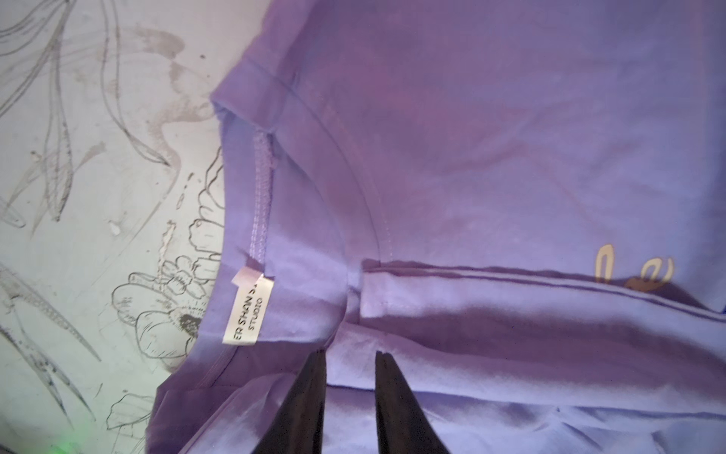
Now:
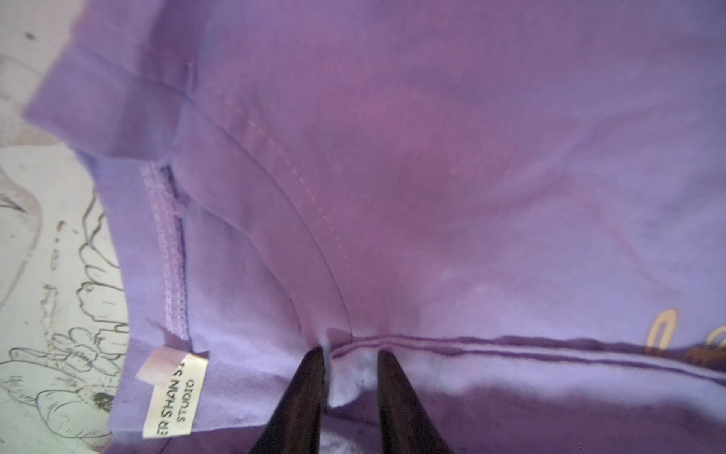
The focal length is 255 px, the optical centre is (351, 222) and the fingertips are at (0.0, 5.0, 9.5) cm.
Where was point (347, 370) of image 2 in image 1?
[374, 285]
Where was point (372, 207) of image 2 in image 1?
[398, 165]
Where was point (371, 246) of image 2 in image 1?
[396, 193]
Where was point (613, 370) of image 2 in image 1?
[571, 292]
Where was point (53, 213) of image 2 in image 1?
[187, 167]
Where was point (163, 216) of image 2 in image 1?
[262, 168]
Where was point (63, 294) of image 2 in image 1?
[179, 228]
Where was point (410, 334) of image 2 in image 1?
[422, 261]
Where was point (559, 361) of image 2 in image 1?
[531, 284]
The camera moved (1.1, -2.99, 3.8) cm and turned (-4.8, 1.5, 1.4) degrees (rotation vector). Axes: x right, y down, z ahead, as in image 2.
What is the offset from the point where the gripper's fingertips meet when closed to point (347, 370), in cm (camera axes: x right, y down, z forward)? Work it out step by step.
Same point in image 1: (374, 285)
Lens distortion: small
Corrected for the turn = (374, 285) rotated by (4.8, -1.5, -1.4) degrees = (368, 262)
Parallax in y = 262 - 370 = -108 px
Pixels from centre = 262 - 222 = 40 px
Depth = (focal length * move down - pixels from centre * move ahead) / parallax = (255 * (-2.99) - 40 * 3.8) / (-108) = (-762.45 - 152) / (-108) = -914.45 / (-108) = 8.5 cm
Right of the camera: about -0.1 cm
Down from the camera: about 4.6 cm
From the fingertips = (right, down, depth) - fingertips = (-0.1, 4.6, 8.5) - (0.0, 5.0, 9.5) = (-0.1, -0.4, -1.0) cm
Is that point where the fingertips would close? yes
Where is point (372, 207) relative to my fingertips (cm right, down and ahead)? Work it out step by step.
Same point in image 1: (398, 165)
Lens distortion: small
Corrected for the turn = (398, 165) rotated by (4.8, -1.5, -1.4) degrees = (390, 141)
Parallax in y = 141 - 207 = -66 px
Pixels from centre = 141 - 222 = -81 px
Depth = (focal length * move down - pixels from centre * move ahead) / parallax = (255 * (-2.99) - (-81) * 3.8) / (-66) = (-762.45 - (-307.8)) / (-66) = -454.65 / (-66) = 6.9 cm
Right of the camera = (x - centre x) * depth / focal length = (372 - 351) * 6.9 / 255 = 0.6 cm
Down from the camera = (y - centre y) * depth / focal length = (207 - 222) * 6.9 / 255 = -0.4 cm
From the fingertips = (right, down, depth) - fingertips = (0.6, -0.4, 6.9) - (0.0, 5.0, 9.5) = (0.6, -5.4, -2.6) cm
Is that point where the fingertips would close? no
